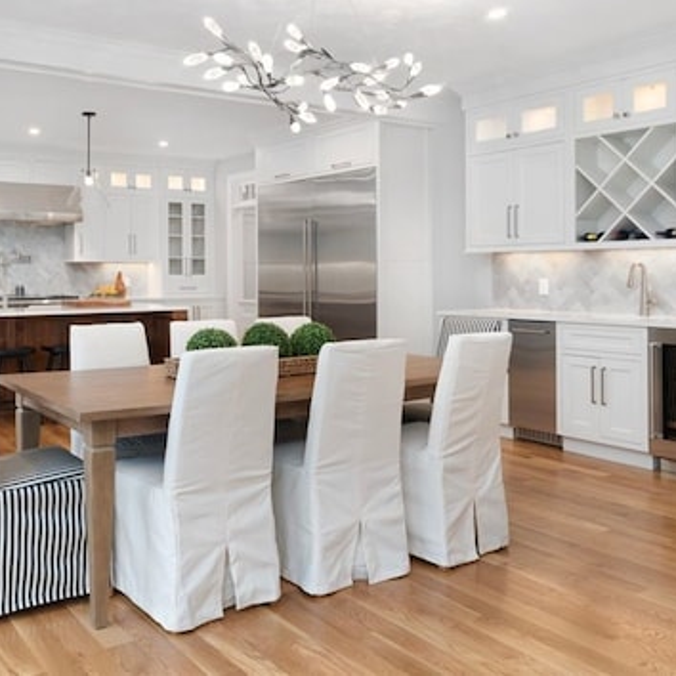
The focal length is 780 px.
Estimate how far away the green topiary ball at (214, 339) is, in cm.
320.3
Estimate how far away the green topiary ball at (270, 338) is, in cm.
336.7
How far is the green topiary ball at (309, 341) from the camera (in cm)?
346.9
